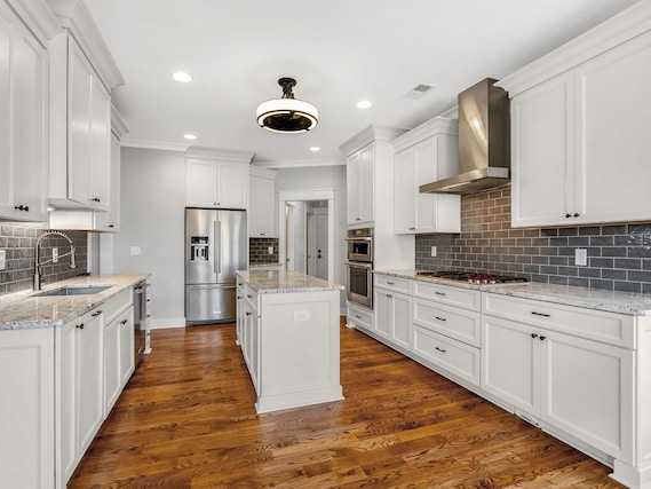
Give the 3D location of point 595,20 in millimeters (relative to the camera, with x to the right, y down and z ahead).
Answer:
(1692, -1409, 2203)

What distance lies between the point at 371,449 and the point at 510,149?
2471mm

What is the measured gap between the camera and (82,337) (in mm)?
1790

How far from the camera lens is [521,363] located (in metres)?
2.28

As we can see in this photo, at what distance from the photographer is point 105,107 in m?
2.87

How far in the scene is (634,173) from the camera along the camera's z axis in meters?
1.96

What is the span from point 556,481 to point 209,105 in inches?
154

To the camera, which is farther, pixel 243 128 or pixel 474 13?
pixel 243 128

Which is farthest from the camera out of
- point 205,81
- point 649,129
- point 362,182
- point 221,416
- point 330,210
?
point 330,210

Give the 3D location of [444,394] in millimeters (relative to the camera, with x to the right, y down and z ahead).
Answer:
(942, 1191, 2774)

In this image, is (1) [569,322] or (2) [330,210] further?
(2) [330,210]

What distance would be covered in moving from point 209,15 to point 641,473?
3.40m

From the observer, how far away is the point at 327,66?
2789 millimetres

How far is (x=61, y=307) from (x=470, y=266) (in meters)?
3.44

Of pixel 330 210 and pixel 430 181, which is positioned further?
pixel 330 210

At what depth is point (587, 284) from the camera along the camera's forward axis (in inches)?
97.8

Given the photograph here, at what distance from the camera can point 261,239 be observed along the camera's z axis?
6045 mm

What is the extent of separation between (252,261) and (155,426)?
3.82 meters

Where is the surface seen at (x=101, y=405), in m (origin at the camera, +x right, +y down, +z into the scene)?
(-1.36, 0.98, 2.09)

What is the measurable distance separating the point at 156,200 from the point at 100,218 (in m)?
1.49

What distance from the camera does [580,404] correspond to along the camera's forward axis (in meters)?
1.93

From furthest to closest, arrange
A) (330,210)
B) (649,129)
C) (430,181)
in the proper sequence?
1. (330,210)
2. (430,181)
3. (649,129)

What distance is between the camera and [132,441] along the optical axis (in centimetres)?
207
